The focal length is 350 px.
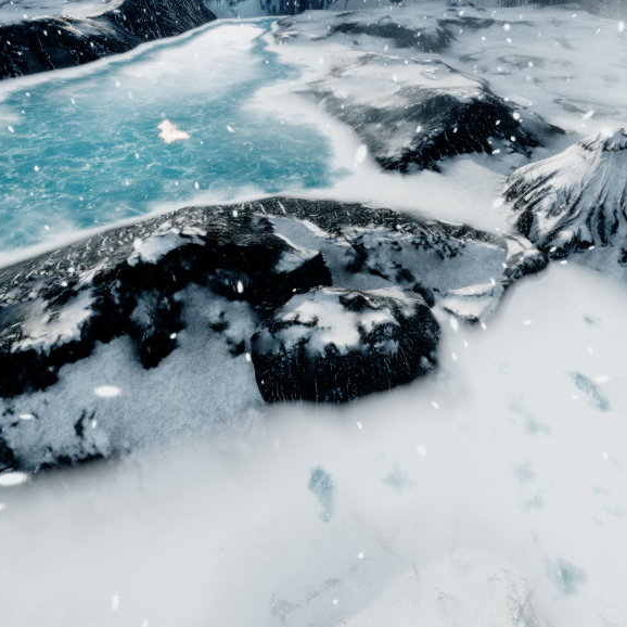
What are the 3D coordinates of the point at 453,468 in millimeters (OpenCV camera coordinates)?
(1403, 1533, 3459)

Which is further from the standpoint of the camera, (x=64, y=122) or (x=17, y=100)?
(x=17, y=100)

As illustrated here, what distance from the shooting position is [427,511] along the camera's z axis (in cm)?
315

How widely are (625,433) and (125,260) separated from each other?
5.61 meters

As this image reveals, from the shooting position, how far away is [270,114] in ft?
29.0

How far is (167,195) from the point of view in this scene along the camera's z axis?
21.6 feet

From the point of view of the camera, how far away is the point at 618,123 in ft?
26.3

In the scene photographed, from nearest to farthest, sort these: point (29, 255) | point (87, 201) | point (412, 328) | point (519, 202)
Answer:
point (412, 328), point (29, 255), point (519, 202), point (87, 201)

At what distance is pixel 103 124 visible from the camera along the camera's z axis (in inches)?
347

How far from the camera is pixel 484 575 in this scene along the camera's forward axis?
278 cm

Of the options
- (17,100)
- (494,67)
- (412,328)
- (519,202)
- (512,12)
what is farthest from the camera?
(512,12)

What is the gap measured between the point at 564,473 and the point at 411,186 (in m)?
5.05

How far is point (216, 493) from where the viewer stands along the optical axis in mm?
3223

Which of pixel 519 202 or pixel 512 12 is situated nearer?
pixel 519 202

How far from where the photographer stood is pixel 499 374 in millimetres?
4034

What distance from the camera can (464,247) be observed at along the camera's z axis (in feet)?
16.7

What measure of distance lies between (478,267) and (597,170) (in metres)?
2.64

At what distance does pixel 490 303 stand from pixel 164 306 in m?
3.97

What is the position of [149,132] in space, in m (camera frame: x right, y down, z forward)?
(-3.97, -4.39, 8.41)

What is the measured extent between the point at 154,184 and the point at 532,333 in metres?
7.02

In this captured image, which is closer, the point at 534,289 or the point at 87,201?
the point at 534,289

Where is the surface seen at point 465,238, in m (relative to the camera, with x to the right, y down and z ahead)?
(2.34, -1.16, 5.24)

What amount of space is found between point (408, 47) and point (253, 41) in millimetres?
6280
